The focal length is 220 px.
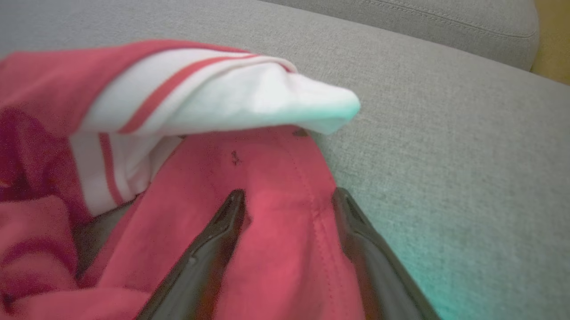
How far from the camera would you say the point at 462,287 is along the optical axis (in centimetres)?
8.5

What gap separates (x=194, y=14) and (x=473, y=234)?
0.842 ft

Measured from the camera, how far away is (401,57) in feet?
0.520

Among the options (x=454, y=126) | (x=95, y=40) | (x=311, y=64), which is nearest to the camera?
(x=454, y=126)

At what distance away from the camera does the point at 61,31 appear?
182mm

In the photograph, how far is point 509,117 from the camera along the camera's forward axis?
0.132 metres

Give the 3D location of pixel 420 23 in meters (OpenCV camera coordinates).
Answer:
(0.192, -0.221, 0.303)

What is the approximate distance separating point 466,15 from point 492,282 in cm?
37.2

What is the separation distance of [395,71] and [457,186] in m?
0.089

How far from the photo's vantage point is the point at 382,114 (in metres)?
0.124

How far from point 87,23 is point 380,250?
0.292 metres

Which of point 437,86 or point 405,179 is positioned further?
point 437,86

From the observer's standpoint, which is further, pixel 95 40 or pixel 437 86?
pixel 95 40

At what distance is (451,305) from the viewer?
8.3cm

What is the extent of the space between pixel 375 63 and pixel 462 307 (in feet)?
0.486

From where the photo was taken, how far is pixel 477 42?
29.4cm

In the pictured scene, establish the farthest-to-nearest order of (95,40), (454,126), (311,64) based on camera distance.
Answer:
(95,40)
(311,64)
(454,126)

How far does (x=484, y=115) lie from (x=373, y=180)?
0.093 metres

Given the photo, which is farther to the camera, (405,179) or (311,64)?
(311,64)

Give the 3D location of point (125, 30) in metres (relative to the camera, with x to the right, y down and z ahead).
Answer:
(-0.134, -0.124, 0.177)

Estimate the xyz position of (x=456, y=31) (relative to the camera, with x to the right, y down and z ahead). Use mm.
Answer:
(239, -206, 294)

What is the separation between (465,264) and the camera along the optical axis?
89 millimetres

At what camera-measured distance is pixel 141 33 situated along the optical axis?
17.4cm
